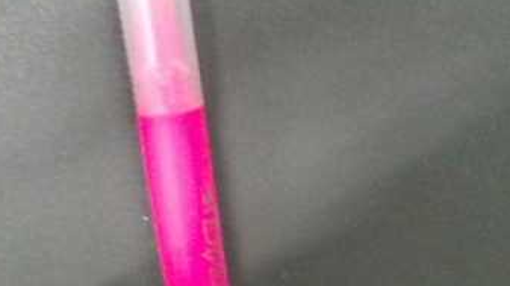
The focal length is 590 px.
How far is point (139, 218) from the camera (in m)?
0.151
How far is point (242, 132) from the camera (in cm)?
14.8
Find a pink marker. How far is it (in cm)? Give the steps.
Location: (179, 192)
Opposite edges: (151, 213), (218, 203)
Span in pixels = sqrt((218 - 151)^2 + (213 - 203)^2) = 68 px
Actual span: about 1.7 cm
Depth = focal length * actual span / span in pixels = 590 * 1.7 / 68 = 14.8 cm
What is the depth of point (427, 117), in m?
0.151
